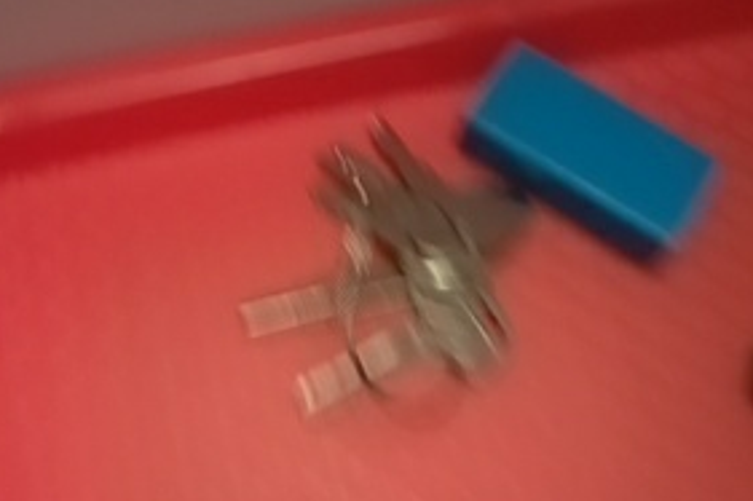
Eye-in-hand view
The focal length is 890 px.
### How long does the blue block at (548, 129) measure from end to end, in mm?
64 mm

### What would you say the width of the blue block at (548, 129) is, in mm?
32 mm

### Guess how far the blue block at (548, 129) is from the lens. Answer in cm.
23 cm

